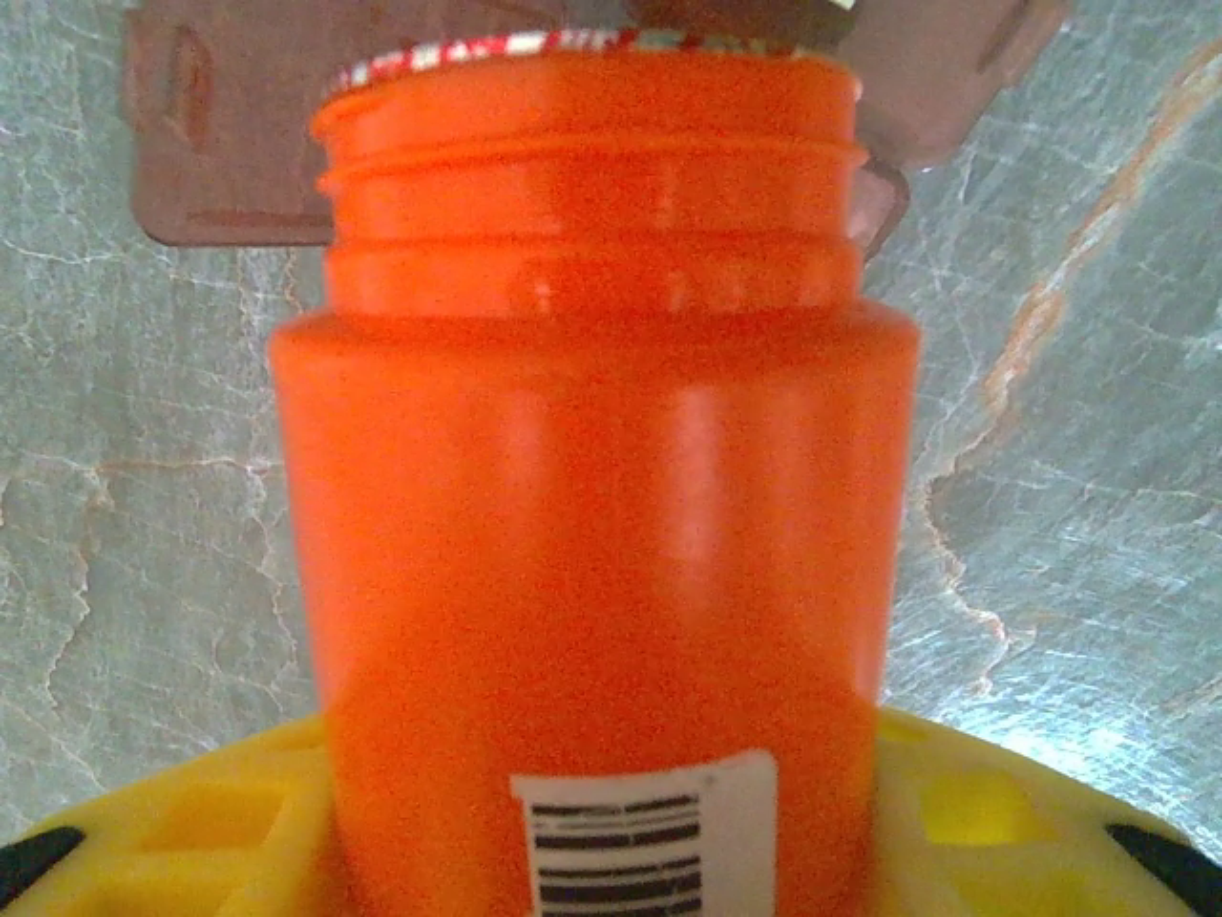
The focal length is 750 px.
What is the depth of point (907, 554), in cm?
13.8
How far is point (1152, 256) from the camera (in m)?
0.102
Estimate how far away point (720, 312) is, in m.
0.052
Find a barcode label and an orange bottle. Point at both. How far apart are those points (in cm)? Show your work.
Barcode label: pixel (673, 841), depth ≈ 5.5 cm
Orange bottle: pixel (596, 396), depth ≈ 4.7 cm
Gap in the image plane ≈ 3.3 cm
Depth gap = 5.5 - 4.7 = 0.8 cm
Total distance = √(gap in the image plane² + depth gap²) = √(3.3² + 0.8²) = 3.4 cm
